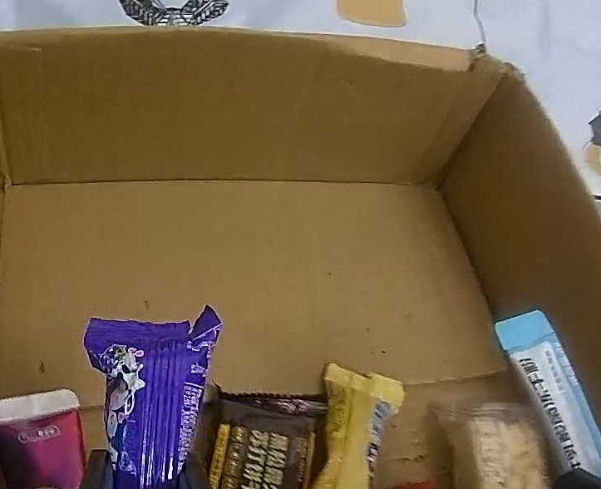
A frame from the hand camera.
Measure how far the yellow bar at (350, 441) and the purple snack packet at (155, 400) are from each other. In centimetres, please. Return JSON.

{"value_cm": 13.3}

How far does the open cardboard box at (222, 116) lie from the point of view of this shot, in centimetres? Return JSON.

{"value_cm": 31.1}

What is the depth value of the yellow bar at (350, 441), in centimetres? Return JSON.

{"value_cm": 24.8}

